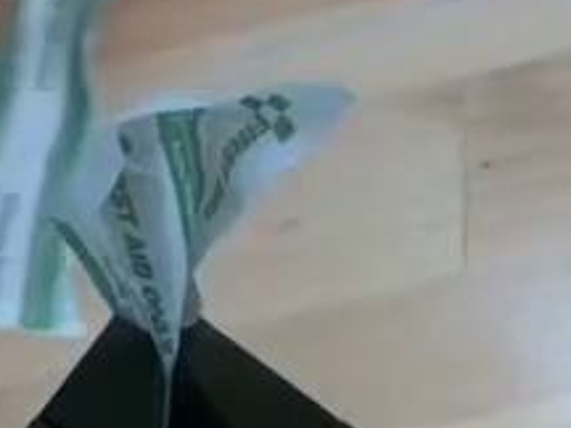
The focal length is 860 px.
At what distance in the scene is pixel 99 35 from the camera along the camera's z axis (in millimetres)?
147

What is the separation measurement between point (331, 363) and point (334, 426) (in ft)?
0.42

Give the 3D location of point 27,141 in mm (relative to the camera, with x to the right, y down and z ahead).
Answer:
(-46, -13, 148)

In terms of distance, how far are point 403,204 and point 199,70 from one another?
5.5 centimetres

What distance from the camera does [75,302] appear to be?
0.555 ft

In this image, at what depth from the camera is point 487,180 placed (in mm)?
191

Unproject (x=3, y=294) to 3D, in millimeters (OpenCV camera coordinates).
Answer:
(-55, 16, 162)

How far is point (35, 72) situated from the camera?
144 millimetres

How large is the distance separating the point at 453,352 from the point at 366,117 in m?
0.07

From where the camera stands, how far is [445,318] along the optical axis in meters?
0.21

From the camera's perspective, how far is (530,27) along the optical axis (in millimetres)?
176

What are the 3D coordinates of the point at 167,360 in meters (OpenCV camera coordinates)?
(-0.012, 0.015, 0.090)

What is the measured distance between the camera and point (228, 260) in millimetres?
181

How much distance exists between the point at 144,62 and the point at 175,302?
6.6cm

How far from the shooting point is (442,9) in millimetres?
168

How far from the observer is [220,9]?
153 mm

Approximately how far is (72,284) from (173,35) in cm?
5.3
